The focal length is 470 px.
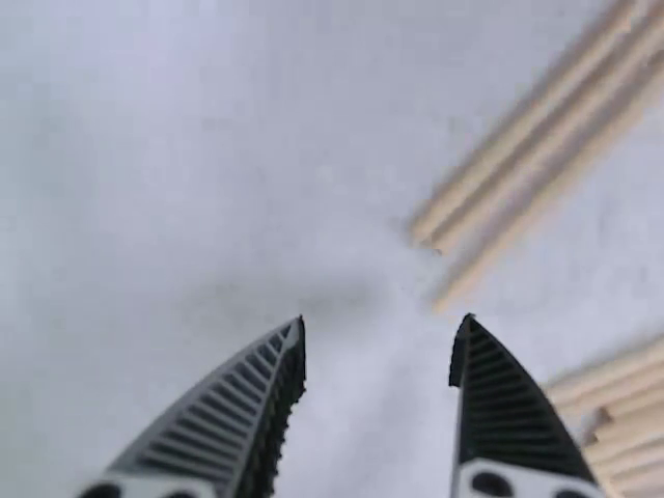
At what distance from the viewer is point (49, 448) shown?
19.5 centimetres

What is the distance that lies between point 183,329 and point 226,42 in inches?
4.17

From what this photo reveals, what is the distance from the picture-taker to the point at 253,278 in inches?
6.80

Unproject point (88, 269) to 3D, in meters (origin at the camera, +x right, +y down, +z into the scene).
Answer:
(-0.095, 0.007, 0.183)

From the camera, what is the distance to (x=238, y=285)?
0.571ft

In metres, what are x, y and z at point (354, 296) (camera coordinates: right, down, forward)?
(0.008, 0.016, 0.168)

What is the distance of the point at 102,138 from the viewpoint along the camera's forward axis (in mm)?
175

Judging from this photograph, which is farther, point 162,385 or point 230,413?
point 162,385

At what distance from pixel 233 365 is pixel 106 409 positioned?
0.368ft

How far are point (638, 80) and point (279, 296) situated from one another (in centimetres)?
13.6

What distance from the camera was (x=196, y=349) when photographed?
0.589 ft

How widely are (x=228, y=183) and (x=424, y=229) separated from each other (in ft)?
0.236

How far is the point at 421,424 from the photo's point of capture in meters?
0.167

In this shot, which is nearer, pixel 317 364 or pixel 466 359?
pixel 466 359

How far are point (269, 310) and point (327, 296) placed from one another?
23 mm

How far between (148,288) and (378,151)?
10.1 centimetres

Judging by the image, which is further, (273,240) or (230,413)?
(273,240)

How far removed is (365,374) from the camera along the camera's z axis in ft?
0.557

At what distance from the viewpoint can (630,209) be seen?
150mm

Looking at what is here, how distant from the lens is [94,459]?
0.631 ft

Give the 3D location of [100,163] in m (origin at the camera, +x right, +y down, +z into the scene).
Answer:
(-0.087, -0.033, 0.176)
